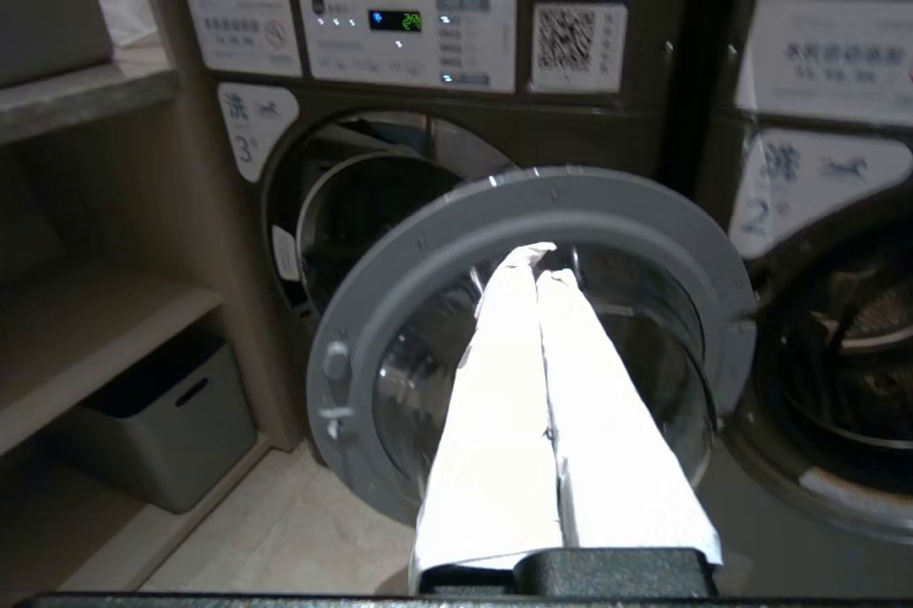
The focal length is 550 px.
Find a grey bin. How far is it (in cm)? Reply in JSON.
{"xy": [158, 433], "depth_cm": 100.3}
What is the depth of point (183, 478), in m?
1.08
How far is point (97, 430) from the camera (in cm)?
101.5
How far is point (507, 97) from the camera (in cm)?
64.3
